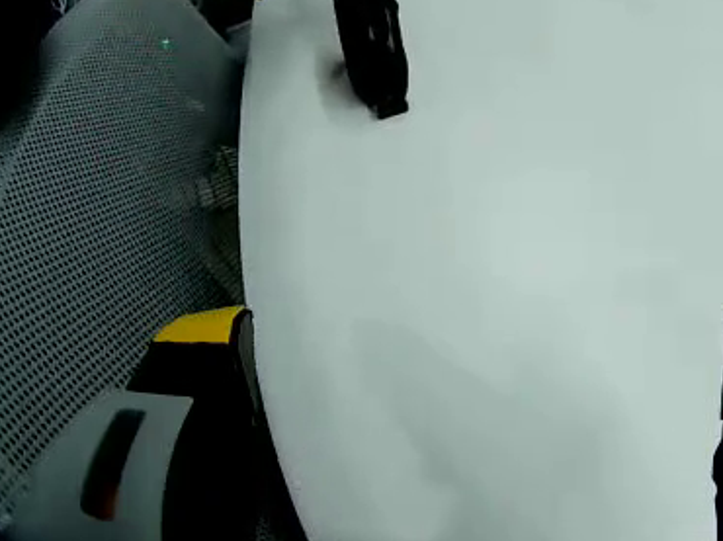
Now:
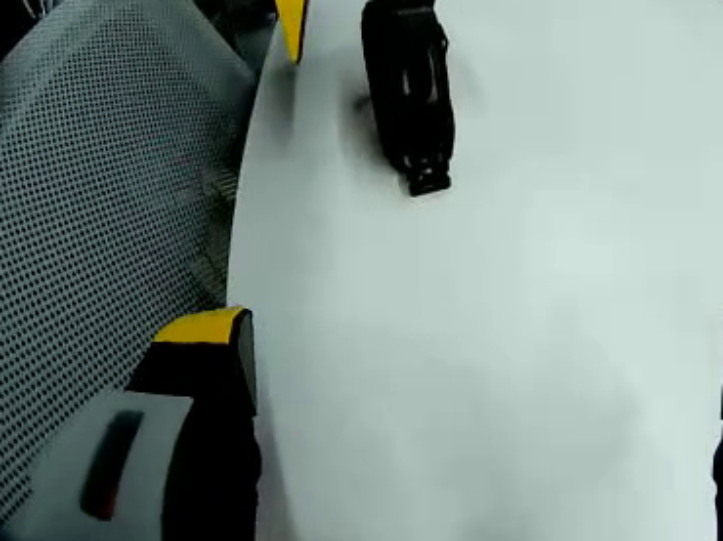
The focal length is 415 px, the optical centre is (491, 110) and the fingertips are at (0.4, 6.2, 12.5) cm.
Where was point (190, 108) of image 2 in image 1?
[193, 87]
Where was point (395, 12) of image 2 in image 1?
out of view
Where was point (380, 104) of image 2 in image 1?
[351, 56]
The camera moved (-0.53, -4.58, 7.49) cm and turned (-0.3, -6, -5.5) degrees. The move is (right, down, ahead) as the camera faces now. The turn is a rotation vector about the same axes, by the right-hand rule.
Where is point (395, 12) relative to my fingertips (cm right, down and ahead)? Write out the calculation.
Same point in image 1: out of view, so can't triangulate
Depth ≈ 21.7 cm
Right of the camera ≈ -5.2 cm
Down from the camera ≈ -5.3 cm
From the fingertips = (right, down, depth) − fingertips = (-5.2, -5.3, 21.7) − (0.4, 6.2, 12.5) = (-5.6, -11.5, 9.2) cm
Between the fingers? no
